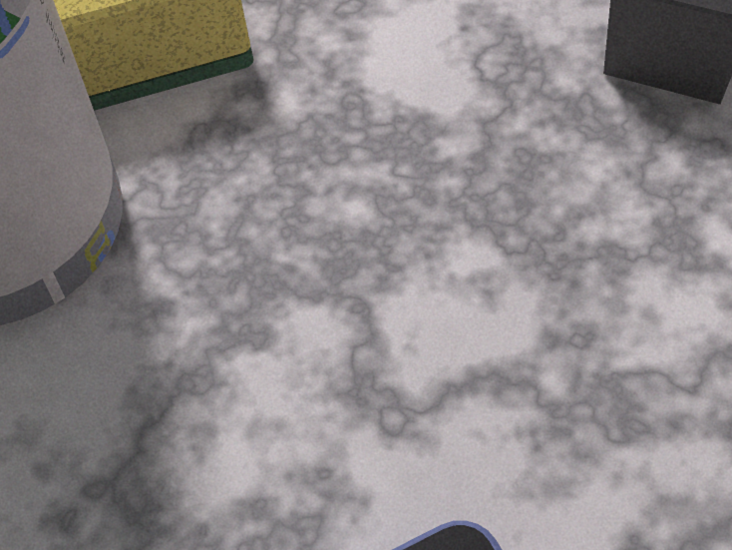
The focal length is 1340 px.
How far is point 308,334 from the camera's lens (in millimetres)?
375

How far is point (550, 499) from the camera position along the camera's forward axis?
341mm

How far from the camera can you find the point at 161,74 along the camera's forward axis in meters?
0.426

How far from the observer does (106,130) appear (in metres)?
0.425

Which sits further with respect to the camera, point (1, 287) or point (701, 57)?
point (701, 57)

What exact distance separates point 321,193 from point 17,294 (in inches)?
3.72

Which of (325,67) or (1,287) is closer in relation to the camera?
(1,287)

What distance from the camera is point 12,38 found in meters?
0.315

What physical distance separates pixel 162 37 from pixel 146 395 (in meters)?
0.116

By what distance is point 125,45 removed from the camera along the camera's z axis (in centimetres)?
41.2

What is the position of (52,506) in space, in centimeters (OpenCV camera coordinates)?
(-8.2, 6.1, 35.1)

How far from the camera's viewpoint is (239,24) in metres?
0.419

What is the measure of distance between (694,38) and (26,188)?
0.196m

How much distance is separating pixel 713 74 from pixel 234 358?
0.166m

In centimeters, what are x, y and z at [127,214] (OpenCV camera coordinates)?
(-7.2, -1.8, 40.5)

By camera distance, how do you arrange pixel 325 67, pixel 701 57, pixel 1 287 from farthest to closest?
pixel 325 67, pixel 701 57, pixel 1 287

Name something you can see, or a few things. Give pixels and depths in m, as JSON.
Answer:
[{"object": "cube", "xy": [680, 30], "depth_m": 0.393}]

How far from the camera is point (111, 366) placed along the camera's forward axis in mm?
374
